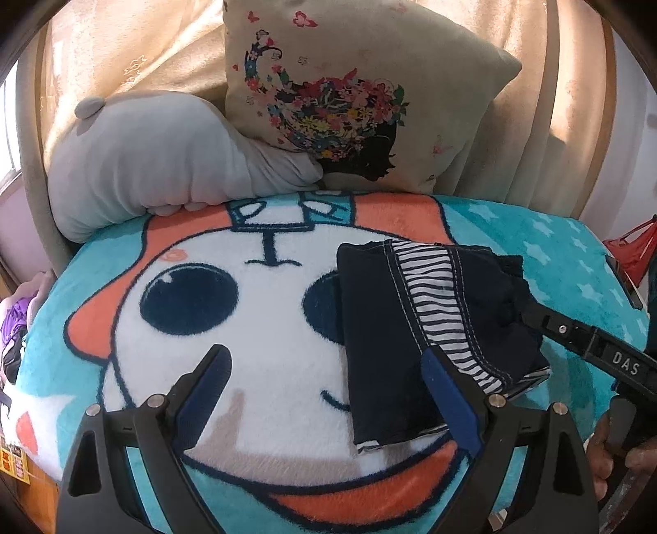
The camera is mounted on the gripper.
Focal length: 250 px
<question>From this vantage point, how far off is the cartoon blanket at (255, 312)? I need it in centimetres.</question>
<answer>Approximately 20.3 centimetres</answer>
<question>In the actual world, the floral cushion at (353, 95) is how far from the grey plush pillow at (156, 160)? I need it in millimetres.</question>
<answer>Approximately 233 millimetres</answer>
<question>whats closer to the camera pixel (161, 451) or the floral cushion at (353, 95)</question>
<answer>Pixel (161, 451)</answer>
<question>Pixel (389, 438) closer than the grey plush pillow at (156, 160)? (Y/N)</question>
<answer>Y</answer>
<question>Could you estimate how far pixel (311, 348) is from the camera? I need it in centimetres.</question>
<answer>Approximately 18.1 centimetres</answer>
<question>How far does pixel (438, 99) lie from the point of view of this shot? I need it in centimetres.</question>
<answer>Approximately 21.7 centimetres</answer>
